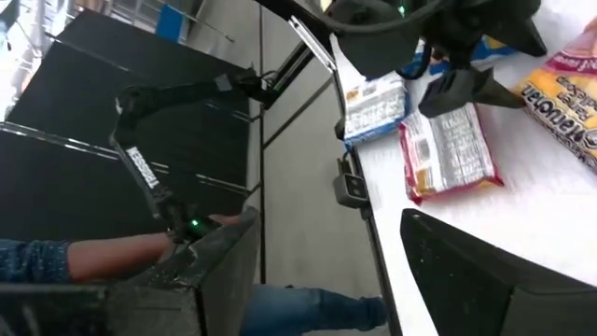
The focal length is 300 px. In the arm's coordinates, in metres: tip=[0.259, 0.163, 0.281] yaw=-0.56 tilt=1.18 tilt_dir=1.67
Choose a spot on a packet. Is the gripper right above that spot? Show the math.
Packet: at (449, 161)
Spot straight below the gripper: (595, 277)
Error right in the image ≈ -0.076 m
Error up in the image ≈ 0.131 m
Image right, in the arm's axes = (cos(yaw), sin(yaw)) = (cos(-0.56), sin(-0.56)) = (0.847, -0.531)
Image up, in the arm's axes = (-sin(yaw), cos(yaw)) = (0.531, 0.847)
Move = error right * image right + error up * image up = -0.076 * (0.847, -0.531) + 0.131 * (0.531, 0.847) = (0.005, 0.151) m
Goal = tip + move = (0.259, 0.163) + (0.005, 0.151) = (0.264, 0.314) m
Length of the move = sqrt(0.005^2 + 0.151^2) = 0.151 m
Lined up (within 0.02 m)? 0.151 >= 0.02, so no
